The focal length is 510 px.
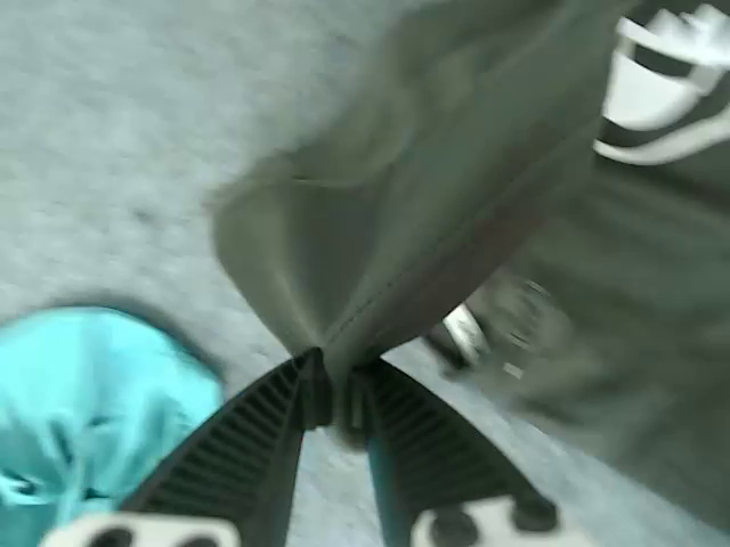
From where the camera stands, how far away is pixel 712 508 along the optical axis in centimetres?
22.7

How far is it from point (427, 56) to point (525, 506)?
18.3 centimetres

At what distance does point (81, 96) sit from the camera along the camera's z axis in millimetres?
268

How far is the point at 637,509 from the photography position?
0.775 feet

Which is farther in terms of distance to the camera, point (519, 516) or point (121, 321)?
point (121, 321)

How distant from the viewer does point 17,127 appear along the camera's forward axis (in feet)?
0.918

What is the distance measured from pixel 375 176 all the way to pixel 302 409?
130 mm

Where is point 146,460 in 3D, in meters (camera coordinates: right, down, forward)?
(-0.117, 0.101, 0.279)

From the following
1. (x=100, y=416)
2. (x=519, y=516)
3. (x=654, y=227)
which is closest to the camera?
(x=519, y=516)

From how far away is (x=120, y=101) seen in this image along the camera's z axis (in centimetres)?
26.3

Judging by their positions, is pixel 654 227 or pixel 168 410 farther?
pixel 168 410

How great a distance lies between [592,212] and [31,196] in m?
0.286

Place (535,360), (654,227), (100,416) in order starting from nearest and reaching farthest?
(654,227) → (535,360) → (100,416)

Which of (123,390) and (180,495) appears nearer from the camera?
(180,495)

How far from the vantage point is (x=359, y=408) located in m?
0.118

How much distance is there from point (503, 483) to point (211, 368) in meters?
0.217

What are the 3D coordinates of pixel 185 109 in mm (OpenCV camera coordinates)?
(-88, -81, 255)

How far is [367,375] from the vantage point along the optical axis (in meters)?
0.122

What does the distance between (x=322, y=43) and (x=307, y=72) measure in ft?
0.046

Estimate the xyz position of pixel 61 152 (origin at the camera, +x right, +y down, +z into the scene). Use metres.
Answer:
(-0.161, -0.065, 0.276)

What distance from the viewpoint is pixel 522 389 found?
0.237m

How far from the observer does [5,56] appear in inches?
10.85
